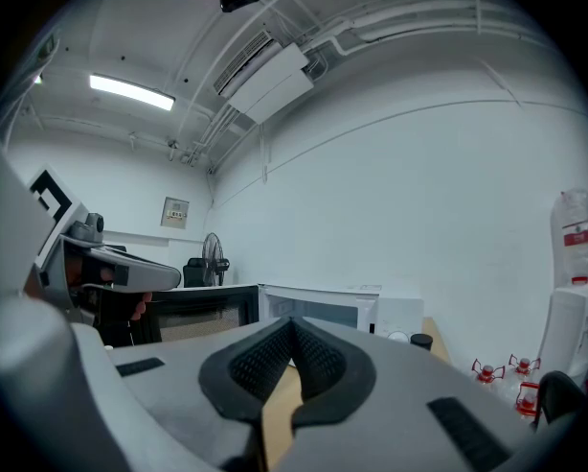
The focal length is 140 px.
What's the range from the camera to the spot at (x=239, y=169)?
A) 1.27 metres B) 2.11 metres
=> B
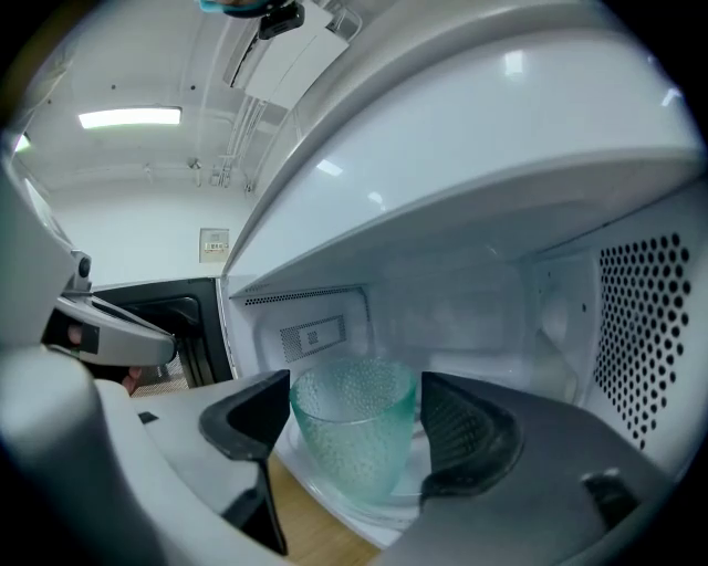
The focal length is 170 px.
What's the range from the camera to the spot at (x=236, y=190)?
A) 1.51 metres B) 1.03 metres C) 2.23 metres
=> C
